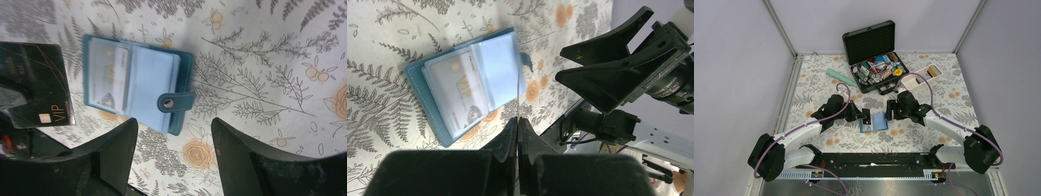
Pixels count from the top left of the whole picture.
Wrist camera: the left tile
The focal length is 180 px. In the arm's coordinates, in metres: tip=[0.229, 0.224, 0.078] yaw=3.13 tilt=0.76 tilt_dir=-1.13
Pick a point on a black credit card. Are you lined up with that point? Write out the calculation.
Black credit card: pixel (36, 85)
Spot straight below the gripper: (197, 103)
Gap right in the image ≈ -0.118 m
Gap up in the image ≈ 0.030 m
Image right, in the arm's axes = (cos(yaw), sin(yaw)) = (cos(3.13), sin(3.13)) = (-1.000, 0.012)
Image up, in the arm's axes = (-sin(yaw), cos(yaw)) = (-0.012, -1.000)
Move = gap right * image right + gap up * image up = -0.118 * (-1.000, 0.012) + 0.030 * (-0.012, -1.000) = (0.118, -0.031) m
Goal = tip + move = (0.229, 0.224) + (0.118, -0.031) = (0.347, 0.193) m
Length of the move = sqrt(0.118^2 + (-0.031)^2) = 0.122 m
Lined up (within 0.02 m)? 0.122 >= 0.02, so no
